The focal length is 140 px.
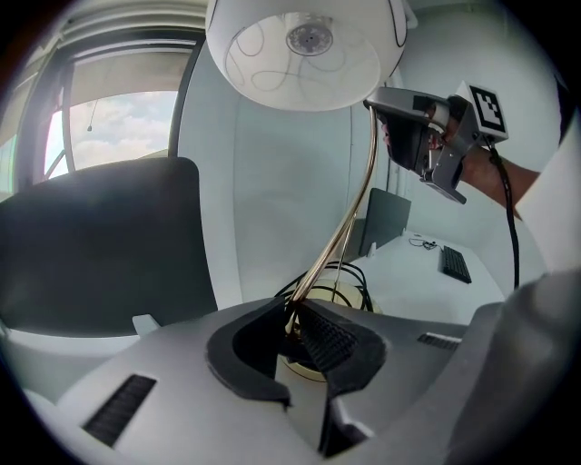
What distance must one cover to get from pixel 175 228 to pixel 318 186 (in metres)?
0.355

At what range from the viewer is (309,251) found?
42.0 centimetres

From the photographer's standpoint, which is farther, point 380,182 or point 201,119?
point 380,182

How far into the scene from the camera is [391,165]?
0.721m

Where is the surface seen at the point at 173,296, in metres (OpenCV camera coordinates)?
(-0.158, 0.087, 0.141)

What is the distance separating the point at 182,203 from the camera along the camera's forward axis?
0.423 feet

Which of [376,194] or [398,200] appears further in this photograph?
[398,200]

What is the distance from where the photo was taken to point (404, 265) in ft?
1.321

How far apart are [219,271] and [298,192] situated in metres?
0.259

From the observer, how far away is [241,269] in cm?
28.8

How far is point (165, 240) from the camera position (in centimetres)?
12.6

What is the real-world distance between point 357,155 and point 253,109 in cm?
43.8

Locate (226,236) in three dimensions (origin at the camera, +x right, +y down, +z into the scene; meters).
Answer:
(-0.125, 0.009, 0.252)

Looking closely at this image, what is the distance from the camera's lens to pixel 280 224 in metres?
0.330

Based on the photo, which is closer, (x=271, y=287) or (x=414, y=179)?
(x=271, y=287)

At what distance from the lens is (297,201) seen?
1.142 feet

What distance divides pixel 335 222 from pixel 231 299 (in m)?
0.402
